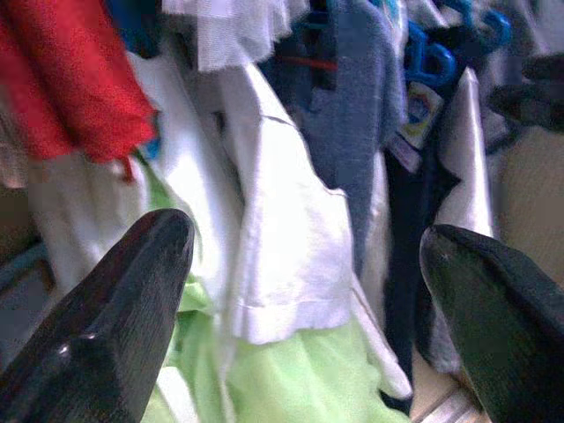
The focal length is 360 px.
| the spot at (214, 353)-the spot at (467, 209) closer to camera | the spot at (214, 353) |
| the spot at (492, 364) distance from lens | 7.2 cm |
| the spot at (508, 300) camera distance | 6.5 cm |
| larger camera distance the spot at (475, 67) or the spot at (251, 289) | the spot at (475, 67) |
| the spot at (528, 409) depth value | 6.2 cm |
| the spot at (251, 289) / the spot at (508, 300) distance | 20.0 cm |
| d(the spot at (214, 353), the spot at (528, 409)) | 26.0 cm |
